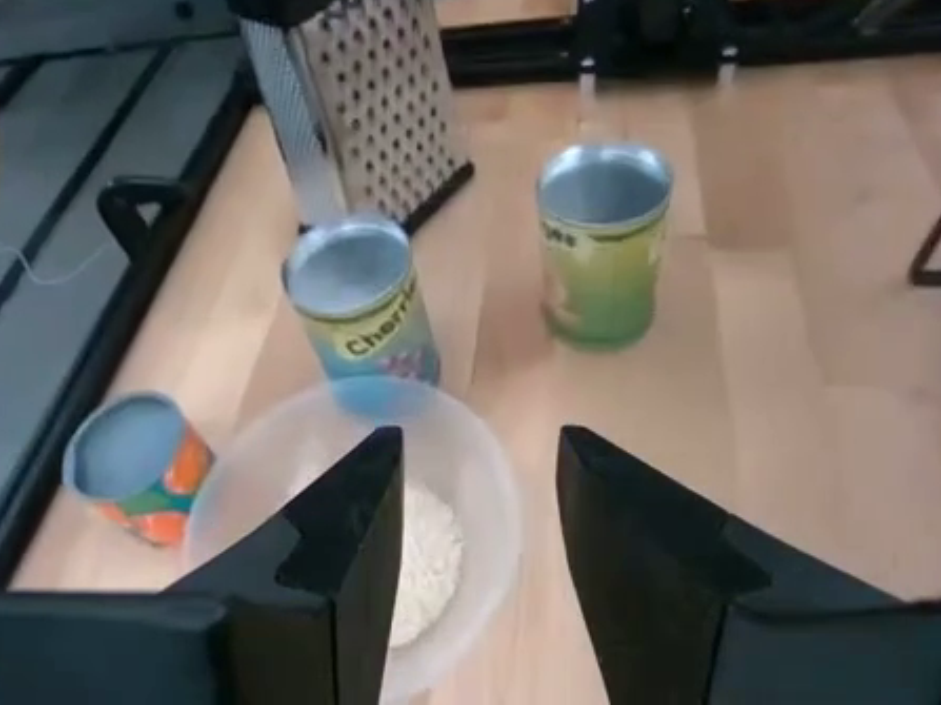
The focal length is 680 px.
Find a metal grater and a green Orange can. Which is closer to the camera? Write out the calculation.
Metal grater: at (356, 74), depth: about 40.3 cm
Green Orange can: at (603, 240), depth: about 33.1 cm
Depths: 33.1 < 40.3
Closer: green Orange can
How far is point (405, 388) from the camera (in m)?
0.349
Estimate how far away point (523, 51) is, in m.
0.590
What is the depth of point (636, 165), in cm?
35.0
